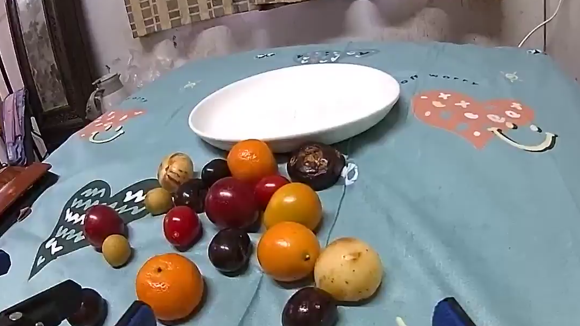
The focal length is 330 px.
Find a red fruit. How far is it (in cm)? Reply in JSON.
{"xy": [230, 202], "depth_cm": 23.6}
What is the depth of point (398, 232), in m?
0.216
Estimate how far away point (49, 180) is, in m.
0.395
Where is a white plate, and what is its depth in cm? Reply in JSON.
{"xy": [284, 107], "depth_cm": 42.1}
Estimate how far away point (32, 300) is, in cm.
11.5
